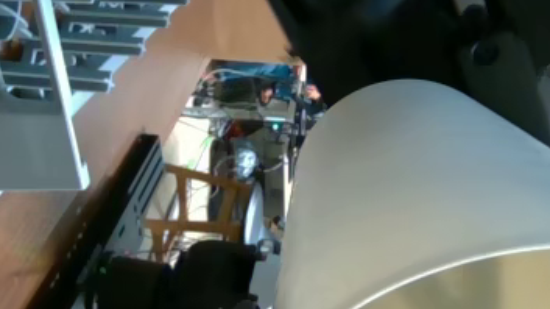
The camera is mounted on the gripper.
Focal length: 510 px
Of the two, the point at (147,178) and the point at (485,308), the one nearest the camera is the point at (485,308).
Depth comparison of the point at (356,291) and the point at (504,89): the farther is the point at (504,89).
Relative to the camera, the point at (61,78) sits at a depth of 23 cm.
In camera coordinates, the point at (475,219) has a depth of 6 cm.
